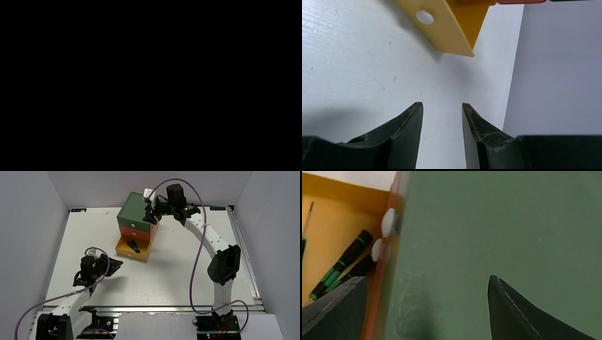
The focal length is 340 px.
How far left or right of the fingertips is the open yellow drawer at (329, 208)?
A. right 0.14 m
B. left 0.14 m
-> B
Tool tip moves 0.1 m along its heading. Still short of the open yellow drawer at (329, 208) afterwards?
A. Yes
B. No
-> A
